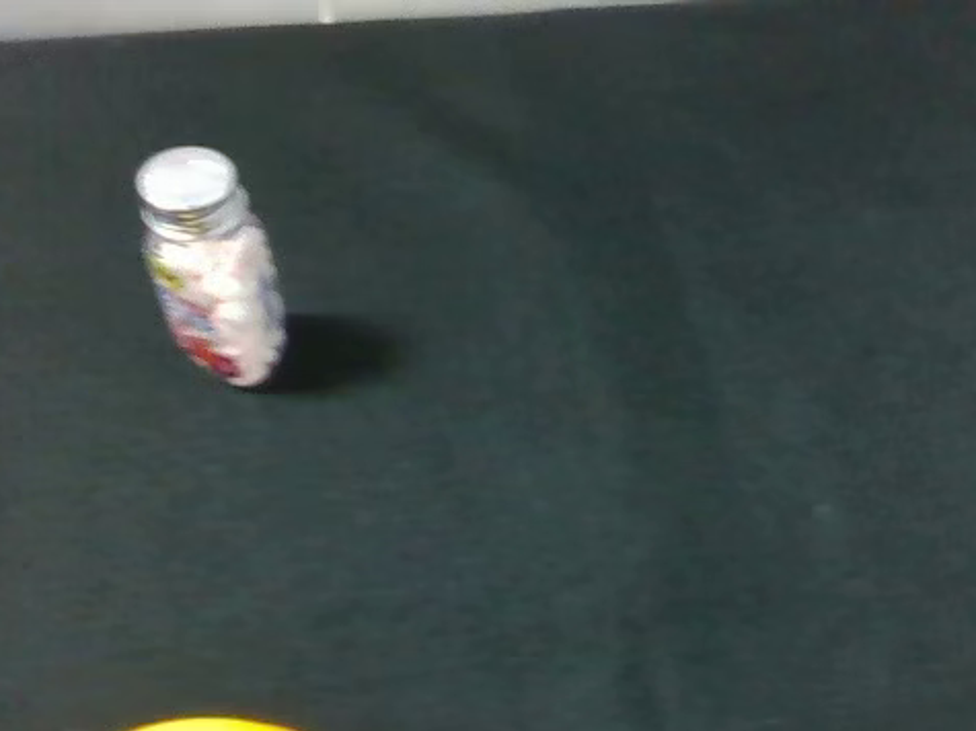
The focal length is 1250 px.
Tell me if the jar would slide into a 0.02 metres opening without touching the sides. Yes or no?
no
Could you tell me how long the jar is in the real world? Report lengths in meters. Round it. Number only.
0.09
What depth would a depth sensor at the camera report for the jar? Report lengths in meters. Round it. Number only.
0.43
